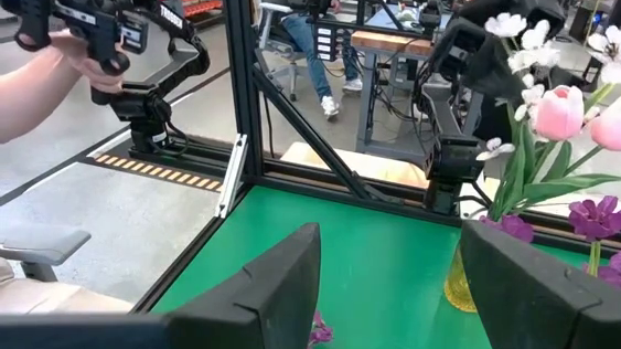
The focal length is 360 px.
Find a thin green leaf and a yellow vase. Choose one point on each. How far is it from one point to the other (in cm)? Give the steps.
Thin green leaf: at (555, 172), depth: about 33.5 cm
Yellow vase: at (457, 291), depth: about 48.5 cm
Gap across the image: about 16.6 cm
Depth gap = 48.5 - 33.5 = 15.0 cm
Straight-line distance = sqrt(gap across the image^2 + depth gap^2) = sqrt(16.6^2 + 15.0^2) = 22.4 cm
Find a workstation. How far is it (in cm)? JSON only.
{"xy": [388, 203], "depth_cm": 64.5}
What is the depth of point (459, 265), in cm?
47.5
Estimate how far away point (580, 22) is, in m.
4.919
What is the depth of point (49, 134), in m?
2.348
